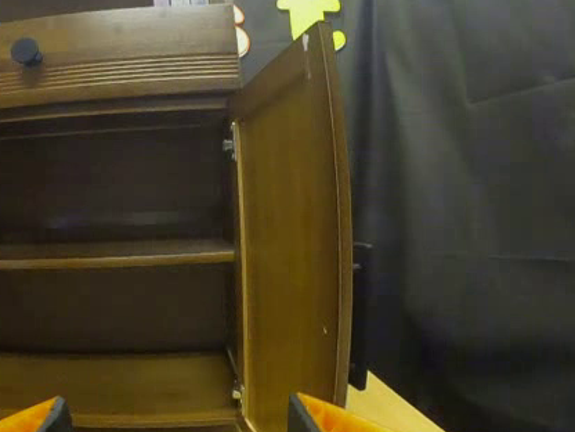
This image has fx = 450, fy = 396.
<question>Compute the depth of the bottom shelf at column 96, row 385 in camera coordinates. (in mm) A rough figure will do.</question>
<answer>664 mm</answer>
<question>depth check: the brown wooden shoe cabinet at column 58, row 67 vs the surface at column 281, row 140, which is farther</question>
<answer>the brown wooden shoe cabinet at column 58, row 67</answer>
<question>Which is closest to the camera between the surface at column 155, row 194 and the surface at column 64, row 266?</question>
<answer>the surface at column 64, row 266</answer>
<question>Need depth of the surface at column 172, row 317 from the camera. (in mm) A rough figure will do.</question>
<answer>895 mm</answer>
